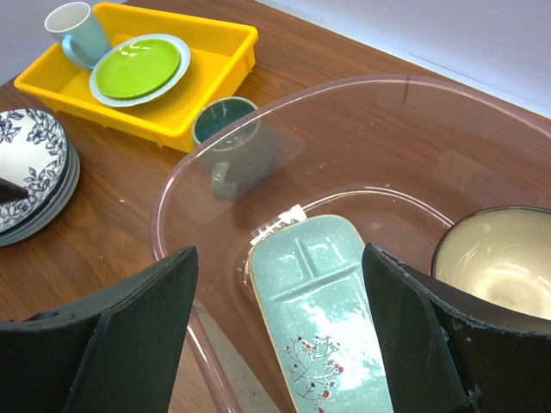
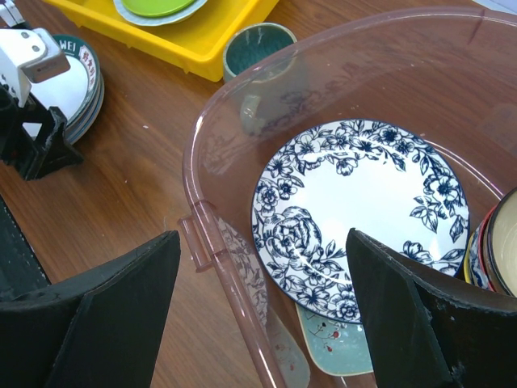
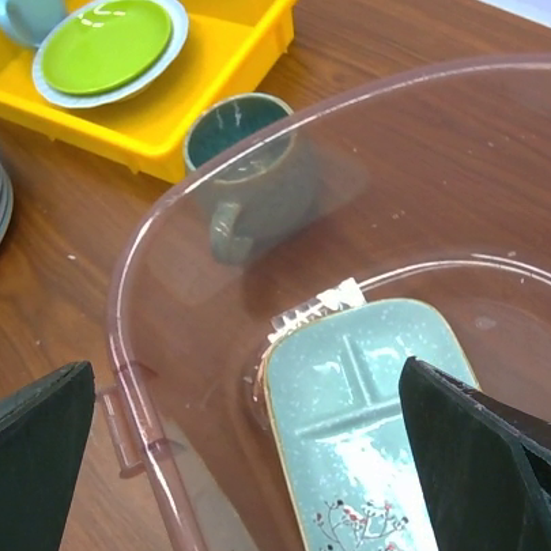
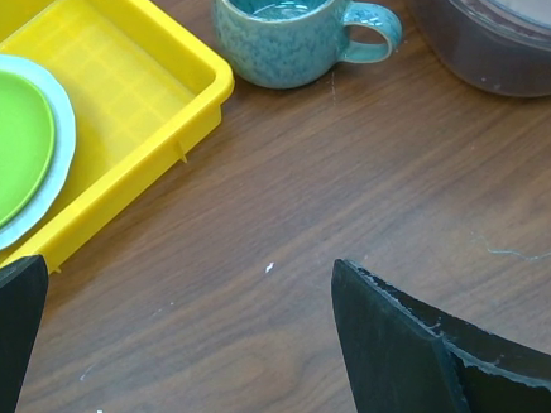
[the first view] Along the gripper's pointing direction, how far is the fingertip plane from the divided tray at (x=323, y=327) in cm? Around 5.6 centimeters
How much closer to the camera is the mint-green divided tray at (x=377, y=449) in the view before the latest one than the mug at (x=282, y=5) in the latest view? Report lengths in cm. 6.3 centimeters
